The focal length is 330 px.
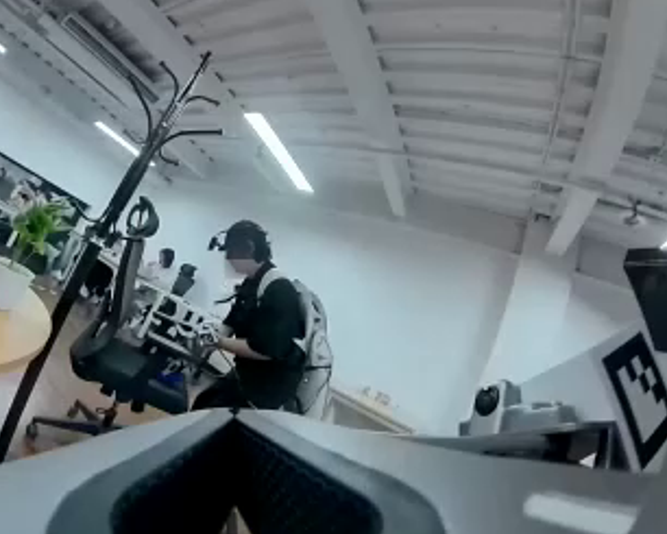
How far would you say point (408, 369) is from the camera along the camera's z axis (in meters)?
3.337

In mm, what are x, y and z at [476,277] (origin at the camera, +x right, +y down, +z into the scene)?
(1452, 116, 3449)

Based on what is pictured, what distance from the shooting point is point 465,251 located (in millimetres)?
3549

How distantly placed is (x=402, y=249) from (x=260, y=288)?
8.219 feet

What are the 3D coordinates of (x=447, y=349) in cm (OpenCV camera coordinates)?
(113.1, 79.7, 330.6)

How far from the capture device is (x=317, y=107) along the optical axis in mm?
2917

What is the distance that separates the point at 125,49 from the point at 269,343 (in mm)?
3487

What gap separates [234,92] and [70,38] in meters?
1.807

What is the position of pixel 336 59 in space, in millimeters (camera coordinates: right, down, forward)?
(86, -1306, 1930)

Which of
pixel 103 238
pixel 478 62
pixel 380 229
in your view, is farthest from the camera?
pixel 380 229

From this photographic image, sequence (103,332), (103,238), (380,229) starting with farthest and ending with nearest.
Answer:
(380,229) → (103,332) → (103,238)

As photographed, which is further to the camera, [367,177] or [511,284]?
[367,177]

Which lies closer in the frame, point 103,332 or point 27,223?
point 27,223

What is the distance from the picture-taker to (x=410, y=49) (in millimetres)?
1999

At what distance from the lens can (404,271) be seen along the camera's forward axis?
3.649 meters

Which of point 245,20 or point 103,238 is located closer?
point 103,238

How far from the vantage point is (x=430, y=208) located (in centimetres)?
377.0

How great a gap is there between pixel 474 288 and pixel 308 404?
2487mm

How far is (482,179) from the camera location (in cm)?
313.0

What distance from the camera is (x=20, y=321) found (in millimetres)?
491

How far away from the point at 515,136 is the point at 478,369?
2047mm

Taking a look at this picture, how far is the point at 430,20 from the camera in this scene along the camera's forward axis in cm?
174.8

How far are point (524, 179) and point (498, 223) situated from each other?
2.356 feet
